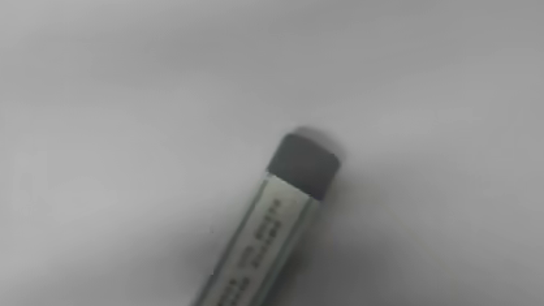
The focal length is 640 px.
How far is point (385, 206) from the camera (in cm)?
15.7
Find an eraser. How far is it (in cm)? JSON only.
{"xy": [258, 248], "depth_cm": 15.2}
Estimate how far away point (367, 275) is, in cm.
16.0
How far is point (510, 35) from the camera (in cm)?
14.7
